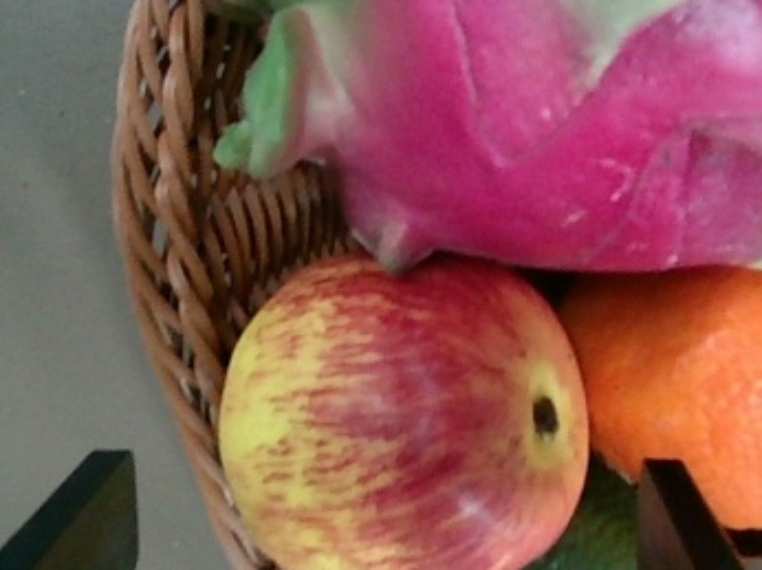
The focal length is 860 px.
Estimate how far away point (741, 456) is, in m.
0.17
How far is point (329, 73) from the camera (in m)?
0.13
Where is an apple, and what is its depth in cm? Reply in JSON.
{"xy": [404, 430], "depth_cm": 14.6}
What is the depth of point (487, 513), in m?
0.15
